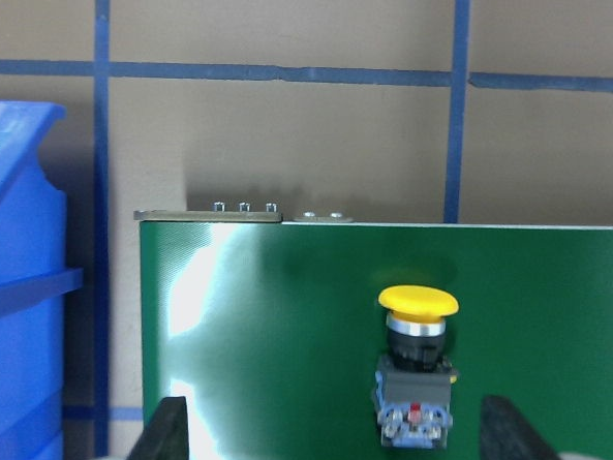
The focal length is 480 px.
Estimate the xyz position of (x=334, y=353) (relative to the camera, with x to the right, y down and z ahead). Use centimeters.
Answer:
(1.5, 6.8, 26.5)

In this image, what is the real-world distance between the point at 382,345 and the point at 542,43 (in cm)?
22.9

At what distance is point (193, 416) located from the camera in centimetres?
26.6

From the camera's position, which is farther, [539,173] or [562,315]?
[539,173]

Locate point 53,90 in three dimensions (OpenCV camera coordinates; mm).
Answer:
(-171, -94, 323)

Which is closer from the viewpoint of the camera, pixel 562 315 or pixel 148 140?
pixel 562 315

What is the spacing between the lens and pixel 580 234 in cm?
26.0

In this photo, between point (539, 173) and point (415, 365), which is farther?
point (539, 173)

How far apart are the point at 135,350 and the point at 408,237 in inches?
8.11

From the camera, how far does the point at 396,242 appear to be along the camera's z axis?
0.260 m

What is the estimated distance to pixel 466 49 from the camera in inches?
12.70

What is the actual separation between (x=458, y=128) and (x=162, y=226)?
0.668 feet

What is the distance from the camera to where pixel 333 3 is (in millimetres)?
321

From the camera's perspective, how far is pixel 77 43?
32.1cm

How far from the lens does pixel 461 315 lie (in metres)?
0.264

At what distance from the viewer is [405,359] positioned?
257 millimetres

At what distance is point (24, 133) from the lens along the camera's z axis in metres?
0.256

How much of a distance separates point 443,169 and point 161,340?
0.211 meters

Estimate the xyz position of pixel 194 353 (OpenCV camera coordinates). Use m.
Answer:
(-0.062, 0.068, 0.264)

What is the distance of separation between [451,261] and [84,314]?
0.812 feet

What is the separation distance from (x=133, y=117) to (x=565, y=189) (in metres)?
0.297
